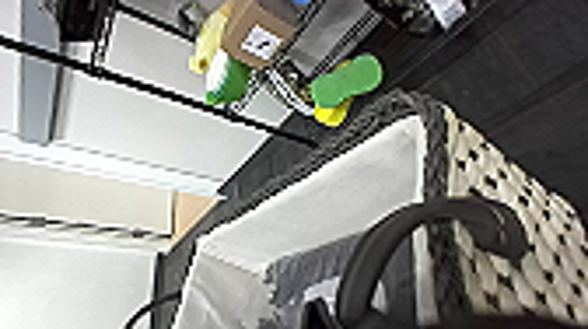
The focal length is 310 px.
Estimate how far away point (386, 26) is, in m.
1.19
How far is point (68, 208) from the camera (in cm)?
262.2
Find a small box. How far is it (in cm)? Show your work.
Location: (260, 29)
Endpoints: (229, 18), (288, 41)
Span in the image = sqrt((288 - 229)^2 + (41 - 18)^2) = 63 px
Real span: about 15.1 cm
Distance from the camera = focal length * real span / span in the image = 310 * 15.1 / 63 = 74.3 cm
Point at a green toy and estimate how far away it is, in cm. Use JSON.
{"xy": [355, 78], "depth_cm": 97.3}
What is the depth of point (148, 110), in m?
1.50
